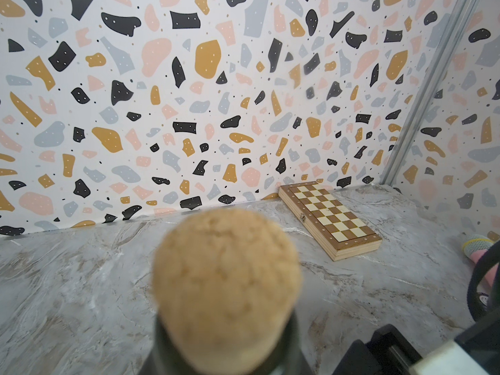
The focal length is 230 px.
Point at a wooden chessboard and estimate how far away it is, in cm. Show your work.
Pixel: (343, 235)
Edge pixels: (285, 185), (362, 253)
Apparent size = sqrt((362 - 285)^2 + (253 - 185)^2) = 103 px
Actual size ≈ 24.3 cm
Distance = focal length * actual size / apparent size = 230 * 24.3 / 103 = 54.3 cm
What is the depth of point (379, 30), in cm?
53.5
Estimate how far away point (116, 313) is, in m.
0.36
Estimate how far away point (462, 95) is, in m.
0.58
